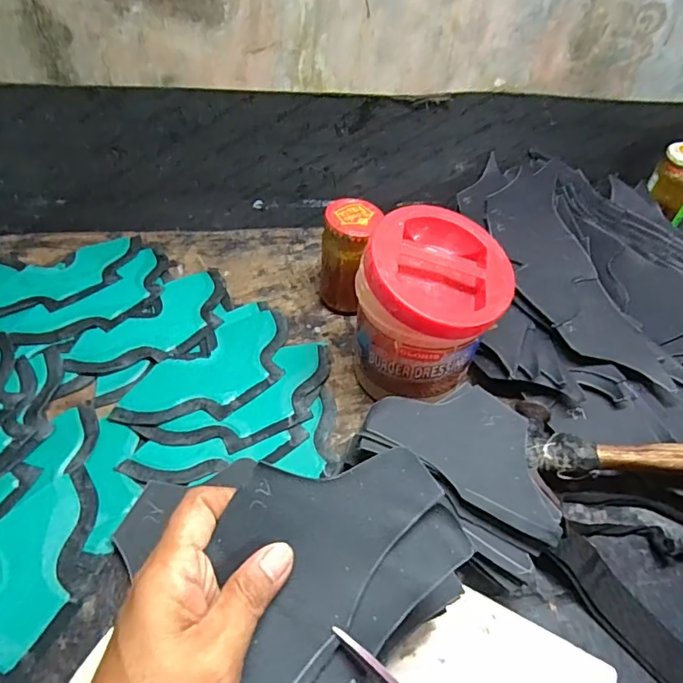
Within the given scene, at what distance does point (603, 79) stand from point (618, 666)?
0.624m

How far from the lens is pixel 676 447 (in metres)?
0.409

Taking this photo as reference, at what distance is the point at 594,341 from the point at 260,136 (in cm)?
44.5

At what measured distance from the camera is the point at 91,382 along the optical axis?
1.576ft

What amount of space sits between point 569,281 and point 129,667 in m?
0.502

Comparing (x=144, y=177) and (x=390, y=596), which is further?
(x=144, y=177)

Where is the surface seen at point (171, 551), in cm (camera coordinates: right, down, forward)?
(-7.2, 8.9, 21.6)

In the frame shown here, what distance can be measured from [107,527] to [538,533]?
1.033 ft

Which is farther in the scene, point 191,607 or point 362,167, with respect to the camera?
point 362,167

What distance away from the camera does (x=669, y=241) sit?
554 millimetres

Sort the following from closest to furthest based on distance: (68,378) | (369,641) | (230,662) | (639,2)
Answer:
(230,662), (369,641), (68,378), (639,2)

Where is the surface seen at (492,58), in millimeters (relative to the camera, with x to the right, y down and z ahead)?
(176, -330, 593)

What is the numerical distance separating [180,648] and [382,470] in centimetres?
12.2

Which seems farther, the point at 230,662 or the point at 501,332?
the point at 501,332

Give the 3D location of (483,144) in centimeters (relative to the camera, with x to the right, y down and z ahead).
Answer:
(18.5, -25.8, 66.4)

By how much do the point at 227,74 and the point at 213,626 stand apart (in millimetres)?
569

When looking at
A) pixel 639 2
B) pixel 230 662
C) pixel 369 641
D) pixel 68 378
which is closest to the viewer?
pixel 230 662

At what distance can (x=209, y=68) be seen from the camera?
57.4 centimetres

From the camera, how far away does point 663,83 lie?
0.635 metres

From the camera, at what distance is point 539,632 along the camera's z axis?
34.2 centimetres

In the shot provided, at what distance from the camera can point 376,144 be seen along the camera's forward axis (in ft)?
2.123

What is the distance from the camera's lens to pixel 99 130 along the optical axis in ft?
1.998

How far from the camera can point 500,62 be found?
1.961 ft
